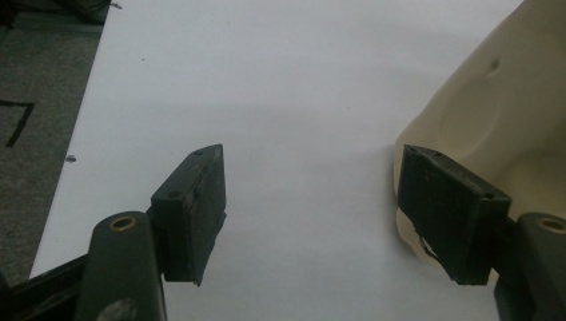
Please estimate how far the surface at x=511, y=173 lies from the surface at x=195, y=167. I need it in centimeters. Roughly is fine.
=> 10
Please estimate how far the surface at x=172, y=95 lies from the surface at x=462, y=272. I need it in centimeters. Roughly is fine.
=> 16
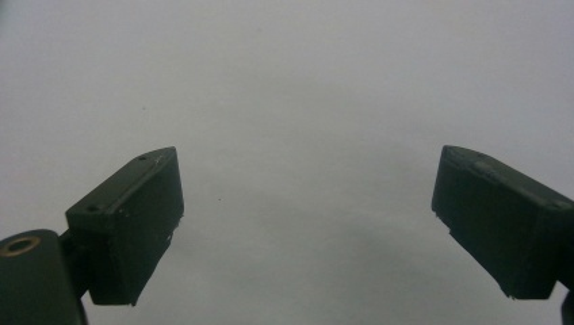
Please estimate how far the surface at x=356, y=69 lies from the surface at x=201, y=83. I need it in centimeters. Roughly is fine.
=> 9
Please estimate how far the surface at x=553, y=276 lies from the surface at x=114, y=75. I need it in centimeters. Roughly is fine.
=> 20
